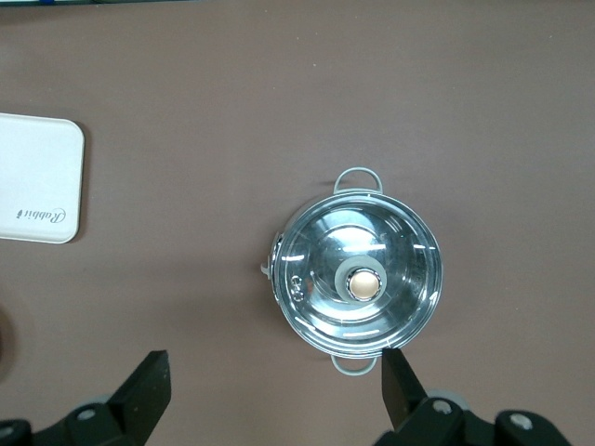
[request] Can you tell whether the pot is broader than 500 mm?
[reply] No
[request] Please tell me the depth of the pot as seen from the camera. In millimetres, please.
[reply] 463 mm
